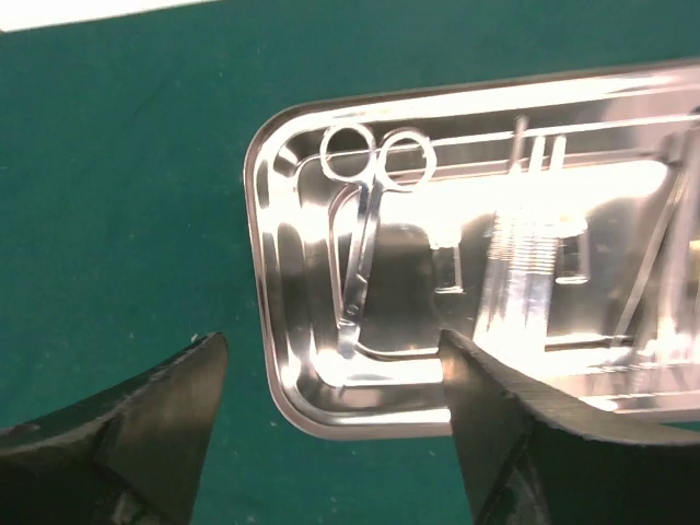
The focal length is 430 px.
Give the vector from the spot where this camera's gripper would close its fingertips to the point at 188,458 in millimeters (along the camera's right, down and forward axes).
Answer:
(-36, 26, -37)

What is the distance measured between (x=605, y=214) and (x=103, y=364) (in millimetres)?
274

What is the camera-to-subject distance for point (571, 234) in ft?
0.677

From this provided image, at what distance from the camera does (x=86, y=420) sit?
0.077 m

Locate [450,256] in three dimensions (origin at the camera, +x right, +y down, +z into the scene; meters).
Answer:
(0.046, -0.005, 0.212)

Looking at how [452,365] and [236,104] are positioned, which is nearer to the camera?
[452,365]

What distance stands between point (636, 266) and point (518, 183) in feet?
0.230

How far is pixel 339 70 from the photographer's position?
0.206 metres

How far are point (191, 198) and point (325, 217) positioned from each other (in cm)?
7.0

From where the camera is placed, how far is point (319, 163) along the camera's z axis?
0.695 ft

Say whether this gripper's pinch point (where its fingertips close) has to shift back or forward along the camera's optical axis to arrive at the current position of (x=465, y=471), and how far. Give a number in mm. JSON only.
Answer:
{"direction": "back", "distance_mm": 30}

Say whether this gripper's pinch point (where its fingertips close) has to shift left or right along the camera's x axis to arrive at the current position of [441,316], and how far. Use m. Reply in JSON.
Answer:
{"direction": "right", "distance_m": 0.051}

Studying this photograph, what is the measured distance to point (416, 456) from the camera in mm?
226

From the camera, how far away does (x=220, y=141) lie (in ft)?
0.704

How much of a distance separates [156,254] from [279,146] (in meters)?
0.087

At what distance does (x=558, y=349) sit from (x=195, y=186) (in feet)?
0.664

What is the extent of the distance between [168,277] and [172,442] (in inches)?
5.56

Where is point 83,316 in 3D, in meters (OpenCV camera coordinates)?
(-0.150, 0.028, 0.232)

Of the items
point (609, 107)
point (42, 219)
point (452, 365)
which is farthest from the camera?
point (42, 219)

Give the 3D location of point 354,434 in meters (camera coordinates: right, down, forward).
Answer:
(-0.001, 0.089, 0.224)

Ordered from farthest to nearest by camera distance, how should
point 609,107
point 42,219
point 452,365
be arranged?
point 42,219 → point 609,107 → point 452,365

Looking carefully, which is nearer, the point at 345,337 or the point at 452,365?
the point at 452,365

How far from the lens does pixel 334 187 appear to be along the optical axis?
21.3 cm

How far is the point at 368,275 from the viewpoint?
0.217 metres

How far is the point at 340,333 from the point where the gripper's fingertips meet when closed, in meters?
0.074

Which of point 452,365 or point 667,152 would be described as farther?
point 667,152

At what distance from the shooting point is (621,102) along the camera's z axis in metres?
0.197
